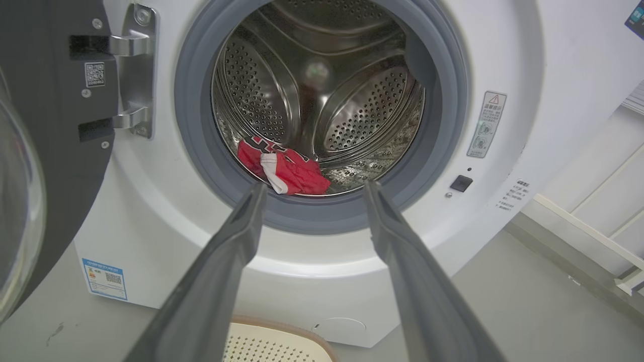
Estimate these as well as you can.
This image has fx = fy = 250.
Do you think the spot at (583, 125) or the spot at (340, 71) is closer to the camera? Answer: spot at (583, 125)
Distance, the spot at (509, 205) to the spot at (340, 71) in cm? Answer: 47.6
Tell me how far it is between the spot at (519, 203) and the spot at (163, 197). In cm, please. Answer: 50.7
